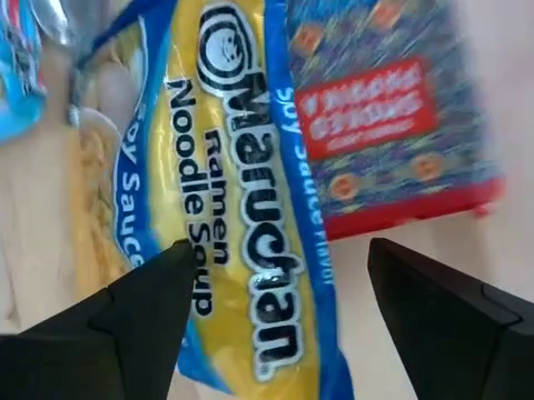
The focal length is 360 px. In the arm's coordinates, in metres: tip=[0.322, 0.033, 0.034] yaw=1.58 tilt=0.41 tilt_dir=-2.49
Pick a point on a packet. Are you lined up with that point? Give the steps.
Packet: pixel (215, 187)
Going straight down, the gripper lands at: (291, 259)
Offset right in the picture: about -0.018 m
Offset up in the picture: about 0.021 m
Picture right, in the arm's axes = (cos(yaw), sin(yaw)) = (cos(1.58), sin(1.58)) = (-0.009, 1.000)
Picture up, in the arm's axes = (-sin(yaw), cos(yaw)) = (-1.000, -0.009)
Move = offset right * picture right + offset up * picture up = -0.018 * (-0.009, 1.000) + 0.021 * (-1.000, -0.009) = (-0.021, -0.018) m
New position = tip + move = (0.322, 0.033) + (-0.021, -0.018) = (0.301, 0.015) m
Length of the move = sqrt((-0.021)^2 + (-0.018)^2) = 0.028 m
Lined up (within 0.02 m)? 0.028 >= 0.02, so no
